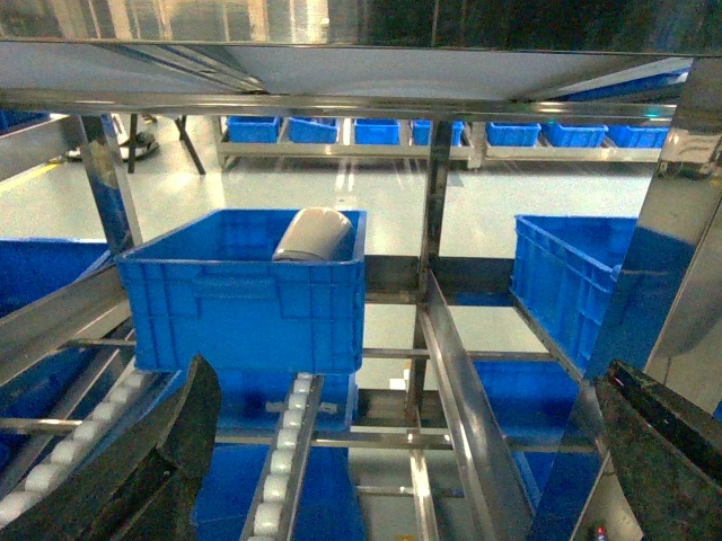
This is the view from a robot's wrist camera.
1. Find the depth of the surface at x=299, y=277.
Close to 58.0 cm.
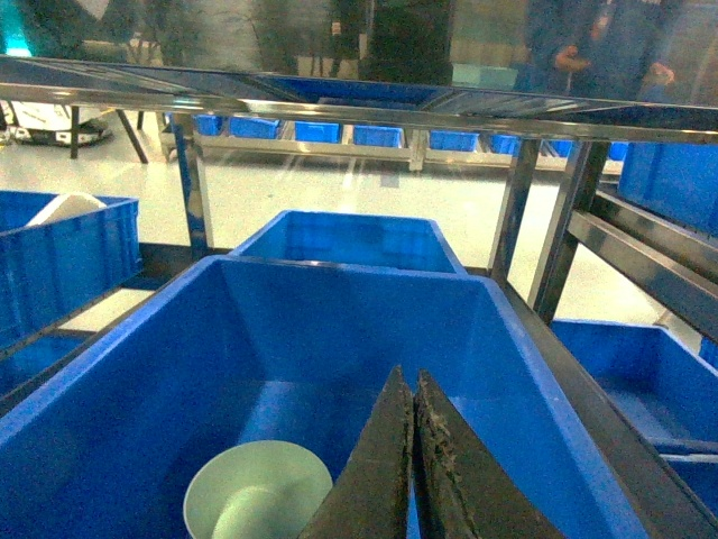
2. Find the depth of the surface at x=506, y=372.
Close to 41.9 cm.
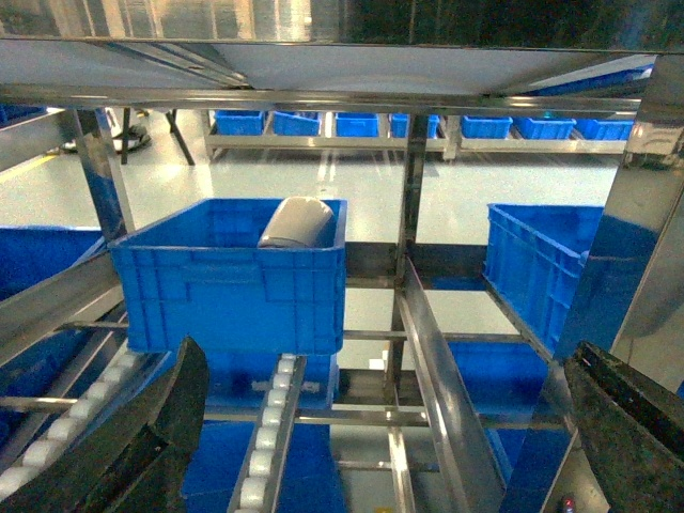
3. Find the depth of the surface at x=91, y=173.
Close to 91.3 cm.
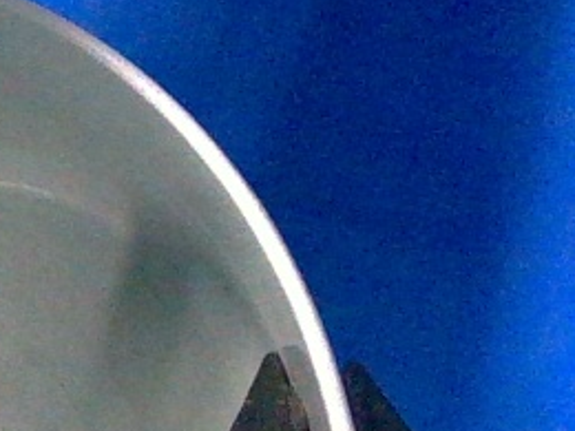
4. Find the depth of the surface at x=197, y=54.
Close to 27.2 cm.
